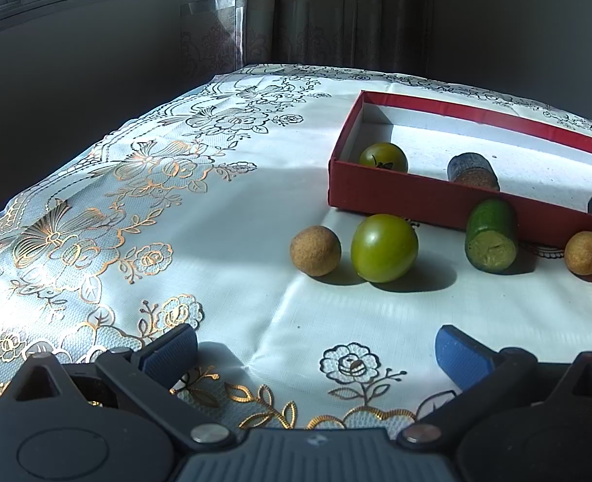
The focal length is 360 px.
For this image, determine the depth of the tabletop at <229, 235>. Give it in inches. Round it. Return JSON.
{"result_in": 8}
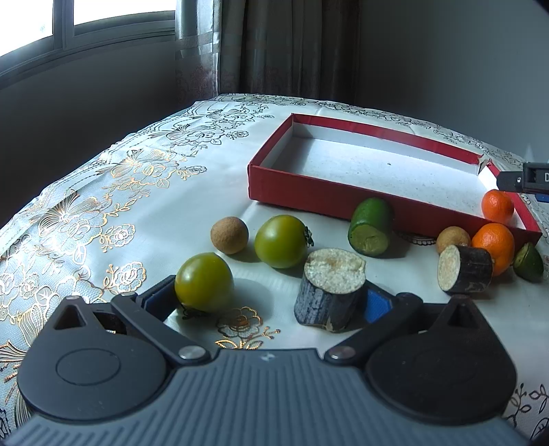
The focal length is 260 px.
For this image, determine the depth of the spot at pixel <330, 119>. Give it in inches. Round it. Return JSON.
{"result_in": 13}
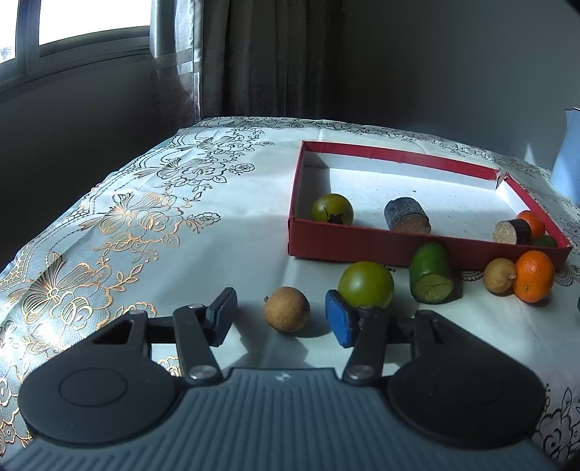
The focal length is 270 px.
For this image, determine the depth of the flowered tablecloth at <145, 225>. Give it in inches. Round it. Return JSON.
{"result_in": 9}
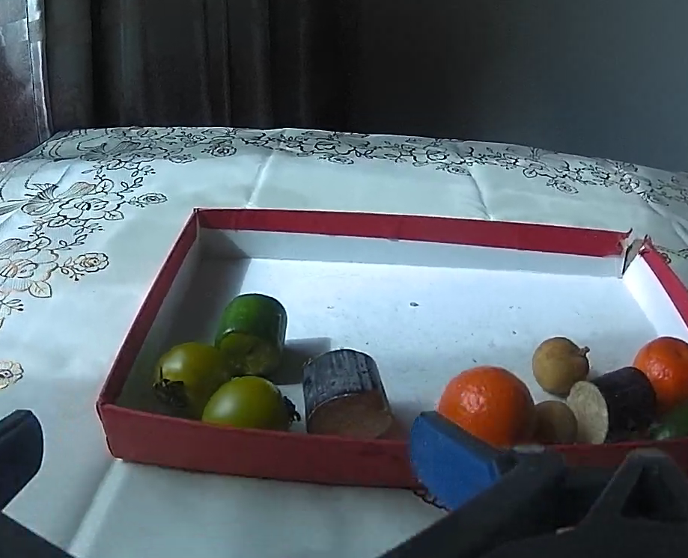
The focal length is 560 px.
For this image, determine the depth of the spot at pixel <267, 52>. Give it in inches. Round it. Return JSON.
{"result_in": 37}
